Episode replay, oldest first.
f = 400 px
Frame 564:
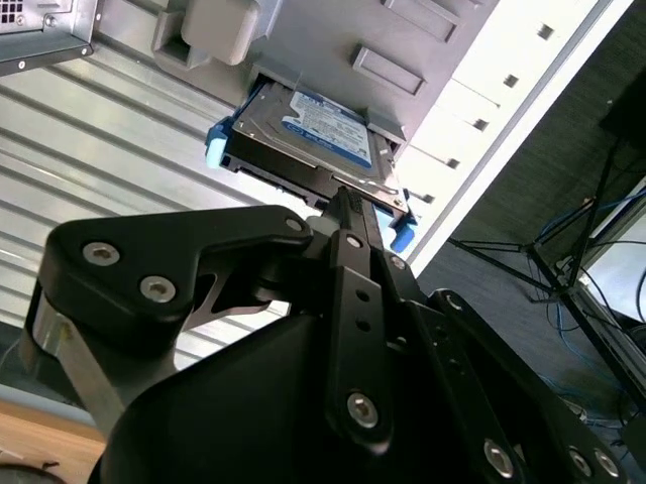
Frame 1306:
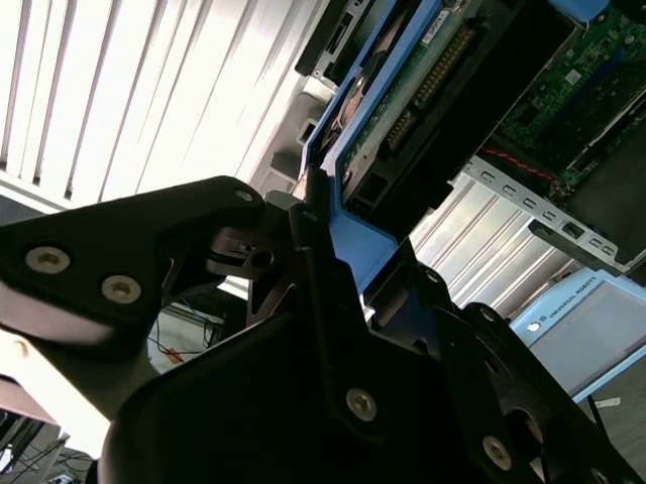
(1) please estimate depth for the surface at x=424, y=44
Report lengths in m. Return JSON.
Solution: {"answer_m": 0.128}
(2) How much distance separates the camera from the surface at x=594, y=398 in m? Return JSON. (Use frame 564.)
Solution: {"answer_m": 1.729}
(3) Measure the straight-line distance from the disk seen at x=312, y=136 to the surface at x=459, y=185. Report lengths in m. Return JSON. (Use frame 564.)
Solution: {"answer_m": 0.193}
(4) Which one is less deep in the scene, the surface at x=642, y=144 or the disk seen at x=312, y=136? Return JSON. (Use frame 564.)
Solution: {"answer": "disk seen at x=312, y=136"}
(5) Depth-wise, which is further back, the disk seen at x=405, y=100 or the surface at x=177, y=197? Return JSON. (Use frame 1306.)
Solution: {"answer": "disk seen at x=405, y=100"}
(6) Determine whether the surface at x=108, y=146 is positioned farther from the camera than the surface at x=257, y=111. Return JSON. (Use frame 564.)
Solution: {"answer": true}
